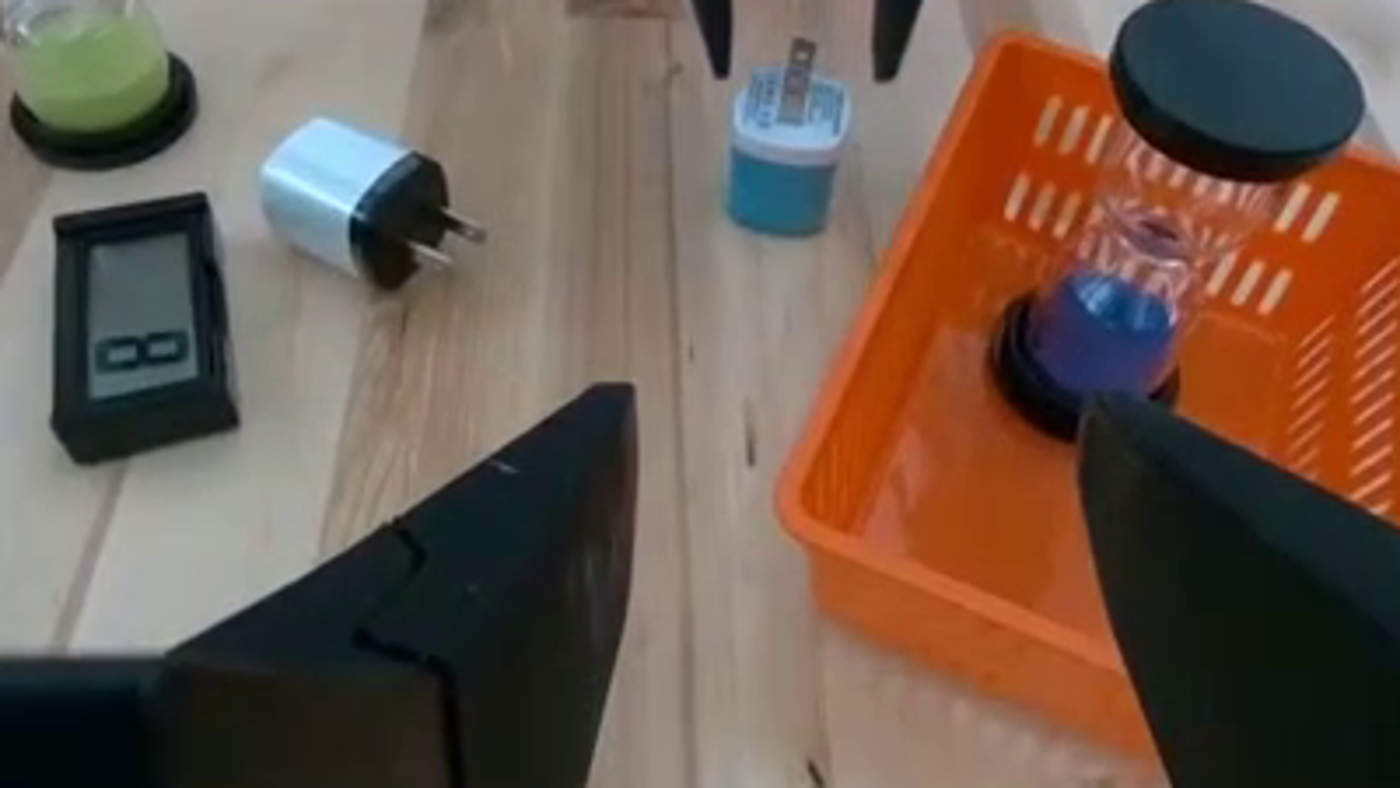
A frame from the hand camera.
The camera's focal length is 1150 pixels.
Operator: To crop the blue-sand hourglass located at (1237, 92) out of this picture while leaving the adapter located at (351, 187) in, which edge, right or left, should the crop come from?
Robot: right
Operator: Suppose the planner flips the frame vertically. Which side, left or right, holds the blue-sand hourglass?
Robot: right
